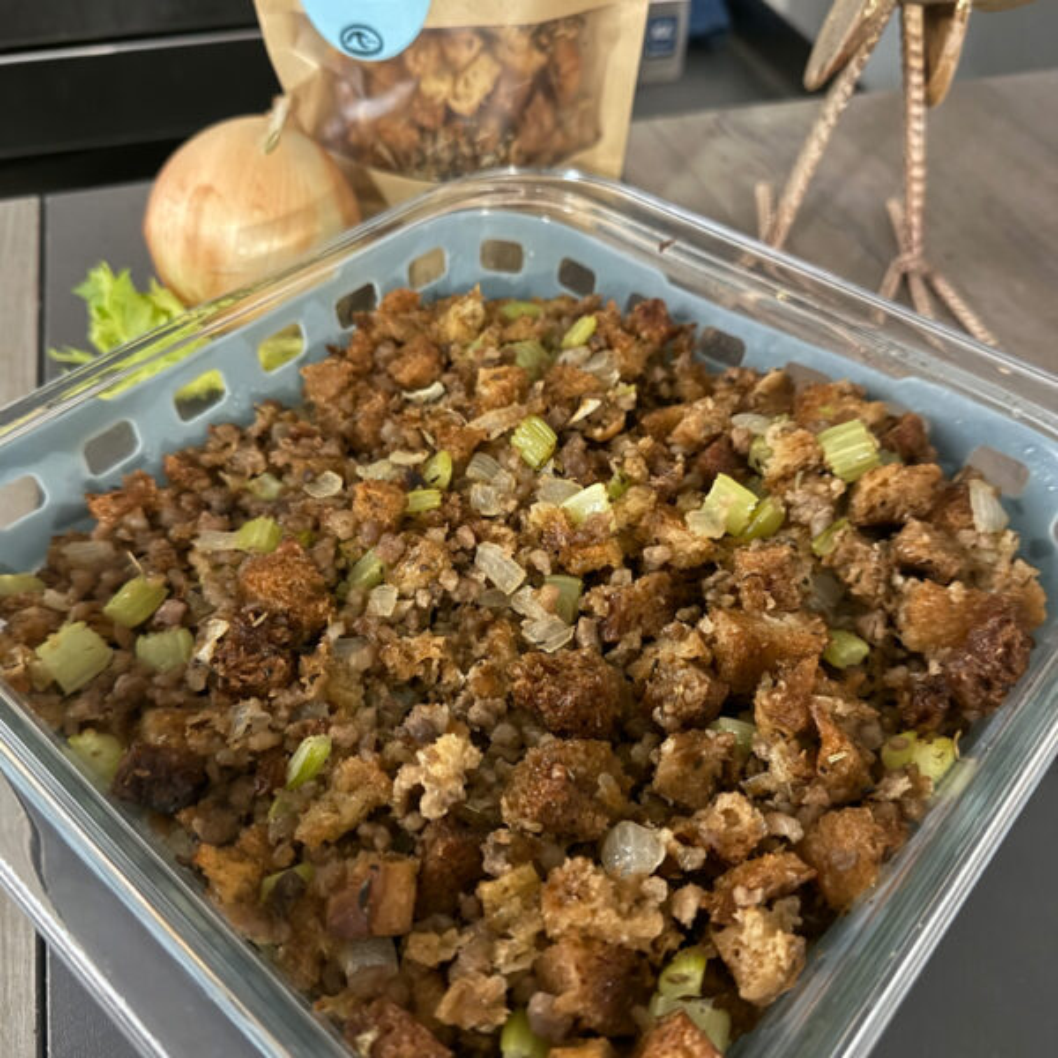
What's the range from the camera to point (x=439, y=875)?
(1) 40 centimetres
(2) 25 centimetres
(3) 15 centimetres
(1) 40 centimetres
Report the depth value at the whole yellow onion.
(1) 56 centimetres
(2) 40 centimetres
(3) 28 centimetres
(1) 56 centimetres
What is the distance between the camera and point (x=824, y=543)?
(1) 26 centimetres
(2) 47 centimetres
(2) 47 centimetres
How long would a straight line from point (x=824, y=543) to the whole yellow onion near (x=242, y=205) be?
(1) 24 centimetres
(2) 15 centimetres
(1) 24 centimetres
